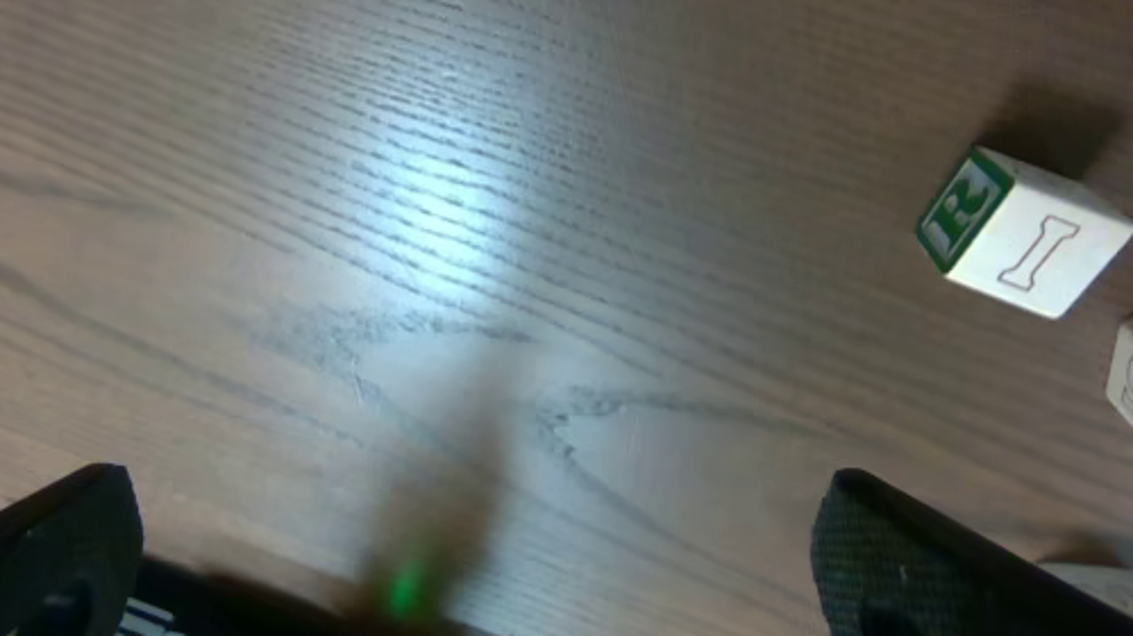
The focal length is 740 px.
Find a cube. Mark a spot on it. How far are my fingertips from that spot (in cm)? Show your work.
Where the fingertips would meet: at (461, 505), depth ≈ 9.5 cm
Cube: at (1020, 232), depth ≈ 18.0 cm
Forward = object depth - fingertip depth = 18.0 - 9.5 = 8.5 cm
Right of the fingertips ≈ 13.7 cm
Down from the fingertips ≈ -3.6 cm
Total distance = sqrt(forward^2 + right^2 + down^2) = sqrt(8.5^2 + 13.7^2 + (-3.6)^2) = 16.5 cm
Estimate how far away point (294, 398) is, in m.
0.300
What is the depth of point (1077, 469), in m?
0.238
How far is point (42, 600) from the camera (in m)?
0.076
